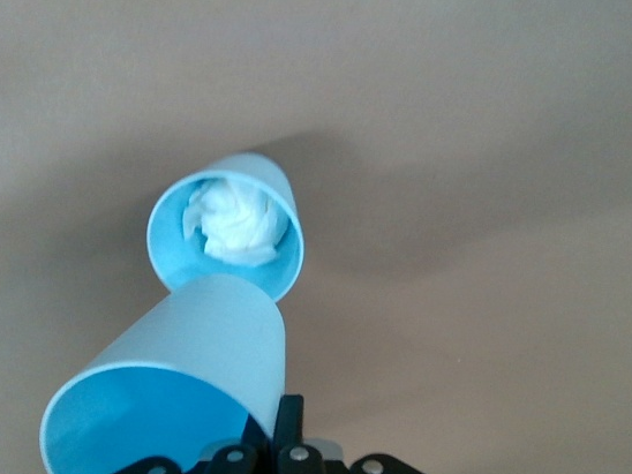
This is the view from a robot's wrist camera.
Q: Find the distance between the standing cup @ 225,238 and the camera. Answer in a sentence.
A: The distance between the lens and the standing cup @ 225,238 is 24.3 centimeters.
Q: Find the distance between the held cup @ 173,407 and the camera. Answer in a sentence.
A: The distance between the lens and the held cup @ 173,407 is 19.4 centimeters.
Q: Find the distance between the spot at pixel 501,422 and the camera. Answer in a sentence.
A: The distance between the lens and the spot at pixel 501,422 is 37.0 centimeters.
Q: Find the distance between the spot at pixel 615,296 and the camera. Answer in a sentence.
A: The distance between the lens and the spot at pixel 615,296 is 32.1 centimeters.
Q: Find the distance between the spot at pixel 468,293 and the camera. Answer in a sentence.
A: The distance between the lens and the spot at pixel 468,293 is 32.1 centimeters.
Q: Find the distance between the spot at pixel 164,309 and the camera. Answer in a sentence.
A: The distance between the lens and the spot at pixel 164,309 is 16.2 centimeters.
